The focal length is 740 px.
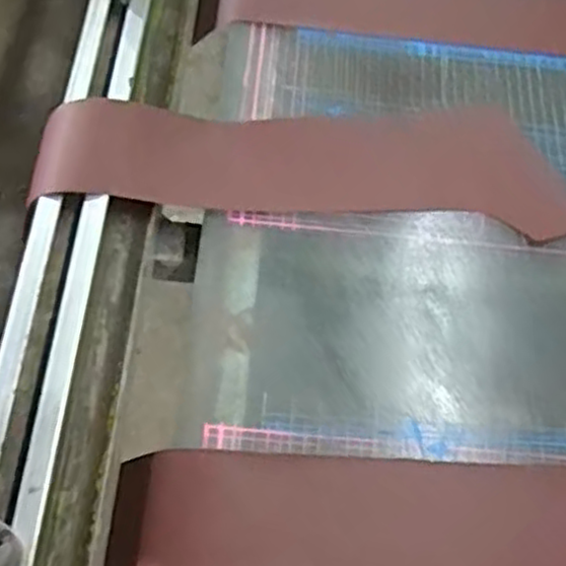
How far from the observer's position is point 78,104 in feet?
1.905

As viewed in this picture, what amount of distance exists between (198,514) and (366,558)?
0.396 ft

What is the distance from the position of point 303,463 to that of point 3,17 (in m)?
1.359

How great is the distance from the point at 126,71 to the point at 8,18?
107.7cm

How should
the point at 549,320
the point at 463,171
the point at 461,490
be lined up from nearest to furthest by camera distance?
the point at 461,490 → the point at 549,320 → the point at 463,171

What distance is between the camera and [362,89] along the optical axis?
0.657 metres

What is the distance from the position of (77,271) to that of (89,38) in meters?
0.224

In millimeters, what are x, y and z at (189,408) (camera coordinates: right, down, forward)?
(-68, 90, 526)

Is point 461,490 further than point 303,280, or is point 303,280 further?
point 303,280

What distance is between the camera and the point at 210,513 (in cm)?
49.3

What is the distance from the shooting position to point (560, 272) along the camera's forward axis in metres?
0.589

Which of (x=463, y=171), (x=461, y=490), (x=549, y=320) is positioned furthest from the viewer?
(x=463, y=171)

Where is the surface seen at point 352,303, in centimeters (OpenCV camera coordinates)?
(5.3, 1.6, 56.3)

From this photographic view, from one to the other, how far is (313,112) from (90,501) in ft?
1.205

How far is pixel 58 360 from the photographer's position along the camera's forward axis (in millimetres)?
495

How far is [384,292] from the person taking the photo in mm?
569

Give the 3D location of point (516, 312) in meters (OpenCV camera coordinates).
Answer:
(0.181, 0.023, 0.570)

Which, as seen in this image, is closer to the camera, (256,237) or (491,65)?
(256,237)

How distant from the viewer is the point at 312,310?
559 mm

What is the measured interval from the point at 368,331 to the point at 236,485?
151mm

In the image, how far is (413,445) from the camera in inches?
20.12

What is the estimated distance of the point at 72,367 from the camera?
499mm

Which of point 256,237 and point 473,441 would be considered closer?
point 473,441
